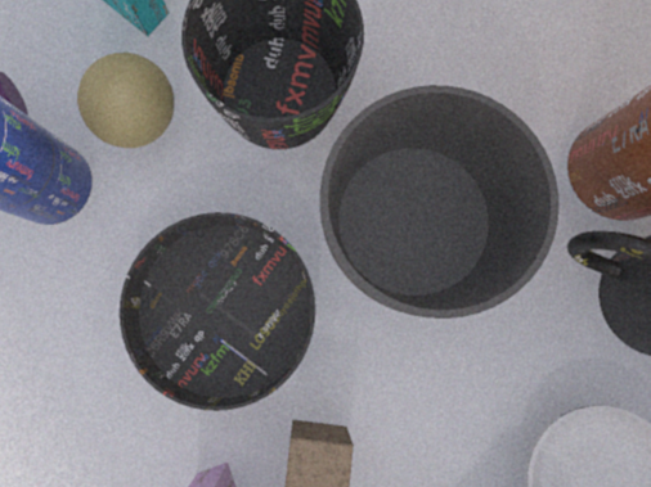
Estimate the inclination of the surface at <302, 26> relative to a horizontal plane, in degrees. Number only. 82
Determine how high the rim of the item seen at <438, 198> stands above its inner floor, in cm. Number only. 7.0
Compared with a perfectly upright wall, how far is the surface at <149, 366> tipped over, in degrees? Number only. 2
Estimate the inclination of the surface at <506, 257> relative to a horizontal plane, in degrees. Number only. 82
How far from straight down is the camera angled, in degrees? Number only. 7
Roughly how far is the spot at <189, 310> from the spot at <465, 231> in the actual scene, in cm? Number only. 17.6
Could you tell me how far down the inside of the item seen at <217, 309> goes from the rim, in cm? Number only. 3.1
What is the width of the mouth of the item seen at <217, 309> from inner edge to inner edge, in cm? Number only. 10.7
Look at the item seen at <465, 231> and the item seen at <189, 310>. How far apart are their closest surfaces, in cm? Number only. 1.7
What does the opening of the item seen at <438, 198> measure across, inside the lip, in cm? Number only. 11.0
